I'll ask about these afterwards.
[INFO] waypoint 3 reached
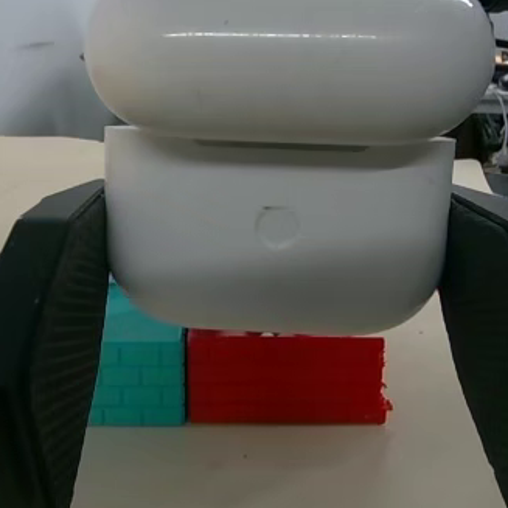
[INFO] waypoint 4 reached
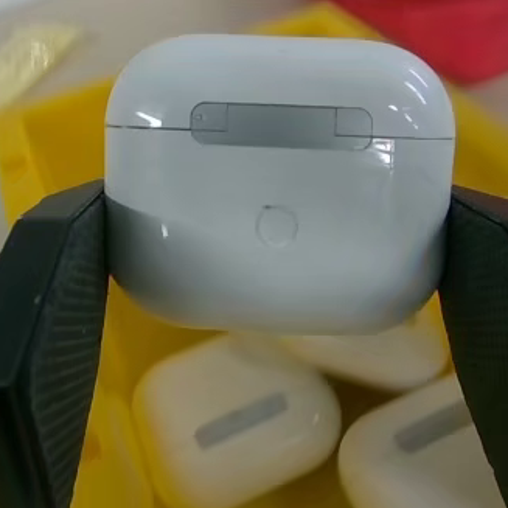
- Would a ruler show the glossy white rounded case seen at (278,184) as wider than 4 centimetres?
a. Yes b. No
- a.
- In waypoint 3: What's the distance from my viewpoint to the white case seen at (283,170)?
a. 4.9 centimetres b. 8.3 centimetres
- b.
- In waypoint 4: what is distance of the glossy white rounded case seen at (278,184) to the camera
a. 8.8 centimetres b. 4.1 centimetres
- a.
